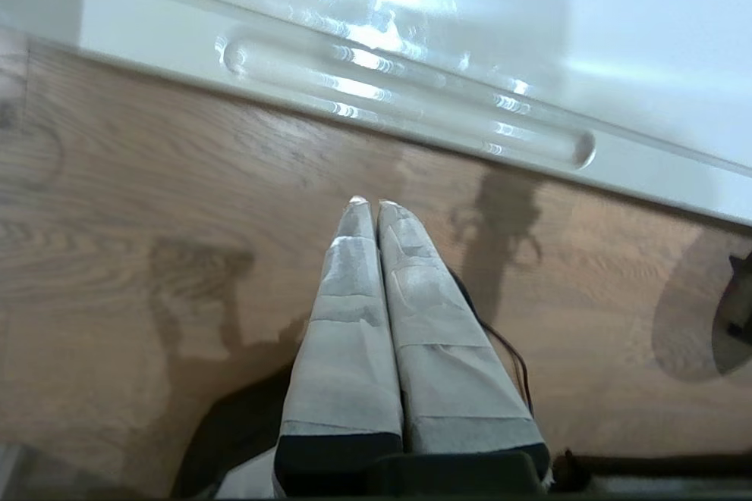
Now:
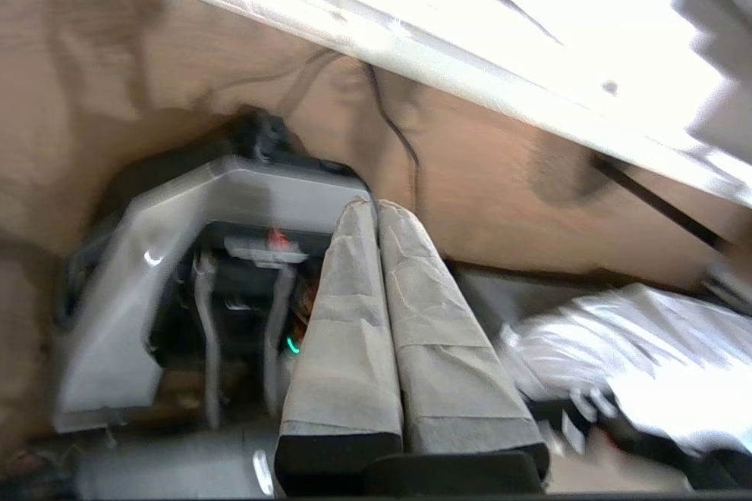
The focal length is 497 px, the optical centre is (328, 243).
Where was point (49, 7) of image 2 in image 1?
[150, 273]
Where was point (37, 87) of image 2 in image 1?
[137, 342]
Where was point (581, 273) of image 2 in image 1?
[743, 452]
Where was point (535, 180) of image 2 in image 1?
[657, 356]
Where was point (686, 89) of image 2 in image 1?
out of view
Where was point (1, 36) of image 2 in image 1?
[109, 304]
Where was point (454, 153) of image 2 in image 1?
[557, 343]
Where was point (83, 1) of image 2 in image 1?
[179, 264]
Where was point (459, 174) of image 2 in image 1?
[567, 363]
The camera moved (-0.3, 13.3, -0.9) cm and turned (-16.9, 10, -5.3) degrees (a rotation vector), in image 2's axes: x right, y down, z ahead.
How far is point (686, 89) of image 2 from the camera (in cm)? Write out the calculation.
Match in image 1: out of view, so can't triangulate
Depth ≈ 69.7 cm
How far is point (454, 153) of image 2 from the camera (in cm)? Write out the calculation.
Match in image 1: (557, 343)
Lens distortion: small
Without the rotation = (557, 343) rotated by (16.9, -10, 5.3) degrees = (452, 209)
Shift in y = 209 - 153 = 56 px
Pixels from centre = 209 - 243 = -34 px
Depth = (focal length · move down - pixels from centre · move ahead) / shift = (497 · 13.3 - (-34) · (-0.9)) / 56 = (6610.1 - 30.6) / 56 = 6579.5 / 56 = 117.5 cm
